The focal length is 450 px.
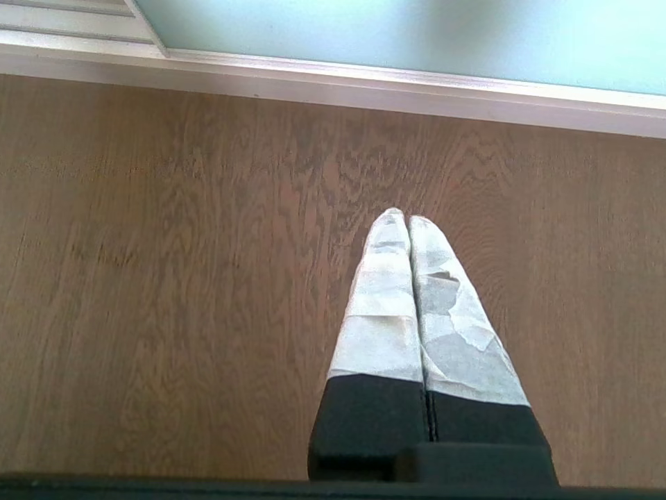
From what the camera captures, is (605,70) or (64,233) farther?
(64,233)

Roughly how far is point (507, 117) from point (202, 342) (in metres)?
0.551

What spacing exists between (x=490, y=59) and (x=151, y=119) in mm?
499

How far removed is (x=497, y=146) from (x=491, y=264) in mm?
181

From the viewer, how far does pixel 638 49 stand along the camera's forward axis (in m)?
0.503

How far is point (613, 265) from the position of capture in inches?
24.61

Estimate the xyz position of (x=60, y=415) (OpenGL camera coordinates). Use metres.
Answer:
(-0.365, -0.223, -0.619)

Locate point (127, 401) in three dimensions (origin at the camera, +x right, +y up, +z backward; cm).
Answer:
(-27.6, -20.4, -61.9)

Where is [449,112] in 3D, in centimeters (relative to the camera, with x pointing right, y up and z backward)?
(17.6, 20.8, -66.2)

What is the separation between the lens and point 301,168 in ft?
2.200

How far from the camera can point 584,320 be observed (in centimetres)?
61.5

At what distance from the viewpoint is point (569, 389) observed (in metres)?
0.601

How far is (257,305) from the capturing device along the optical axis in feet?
2.088

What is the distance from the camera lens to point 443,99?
0.637 m

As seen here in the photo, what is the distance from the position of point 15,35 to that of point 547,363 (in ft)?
2.861

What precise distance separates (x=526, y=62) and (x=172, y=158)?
515mm

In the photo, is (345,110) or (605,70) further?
(345,110)

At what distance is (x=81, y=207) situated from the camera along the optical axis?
675 mm

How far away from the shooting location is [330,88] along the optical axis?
64.7 cm

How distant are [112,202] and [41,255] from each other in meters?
0.122
